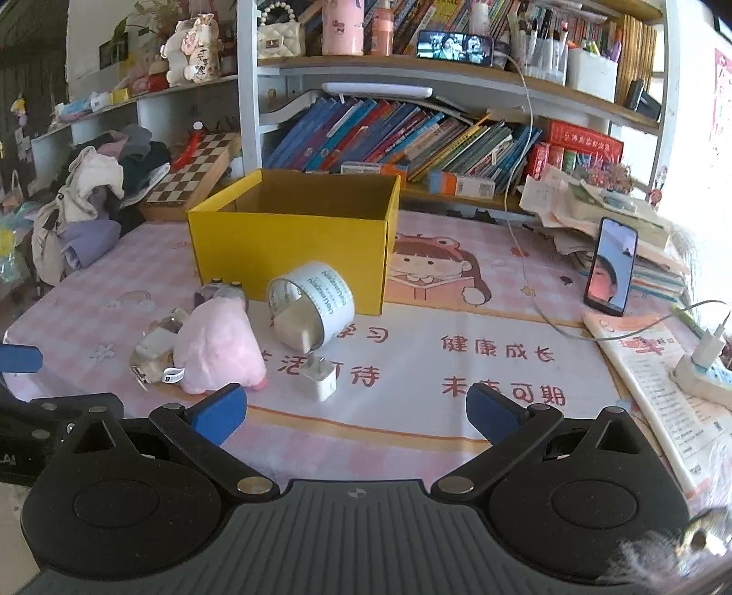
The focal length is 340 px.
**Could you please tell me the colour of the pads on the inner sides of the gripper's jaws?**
Blue

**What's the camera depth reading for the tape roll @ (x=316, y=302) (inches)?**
12.0

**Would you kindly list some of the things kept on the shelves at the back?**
Books, pens, a white handbag and a phone

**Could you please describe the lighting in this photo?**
The scene is brightly lit, with the right side looking especially bright and washed out.

